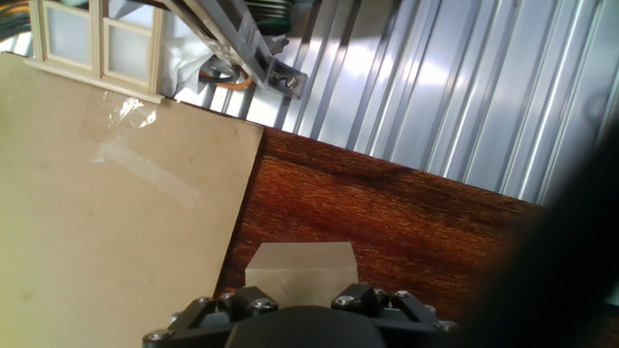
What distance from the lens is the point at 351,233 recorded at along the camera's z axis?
45.5 cm

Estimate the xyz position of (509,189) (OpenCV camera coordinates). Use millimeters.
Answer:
(203, 21, 452)

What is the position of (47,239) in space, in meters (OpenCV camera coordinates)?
(-0.277, 0.073, 0.460)

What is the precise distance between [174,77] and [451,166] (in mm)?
303

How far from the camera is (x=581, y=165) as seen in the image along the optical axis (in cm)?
45.0

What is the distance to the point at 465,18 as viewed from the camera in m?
0.456

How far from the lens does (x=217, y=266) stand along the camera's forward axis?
0.455 meters

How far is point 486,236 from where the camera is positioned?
451 mm

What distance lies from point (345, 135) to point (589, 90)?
0.834 ft

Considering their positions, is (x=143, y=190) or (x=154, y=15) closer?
(x=154, y=15)

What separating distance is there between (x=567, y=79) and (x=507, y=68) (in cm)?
6.2

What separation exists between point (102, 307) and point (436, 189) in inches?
14.51

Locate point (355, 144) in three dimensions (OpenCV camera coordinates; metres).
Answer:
(0.045, -0.027, 0.458)

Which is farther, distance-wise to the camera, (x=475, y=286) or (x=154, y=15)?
(x=475, y=286)

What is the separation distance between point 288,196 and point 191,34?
191 mm

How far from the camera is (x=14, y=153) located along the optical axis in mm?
464

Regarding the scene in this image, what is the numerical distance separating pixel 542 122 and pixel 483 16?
125 millimetres

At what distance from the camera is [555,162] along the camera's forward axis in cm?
45.1

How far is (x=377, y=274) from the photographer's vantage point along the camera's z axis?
17.85 inches

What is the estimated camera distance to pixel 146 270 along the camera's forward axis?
456 mm
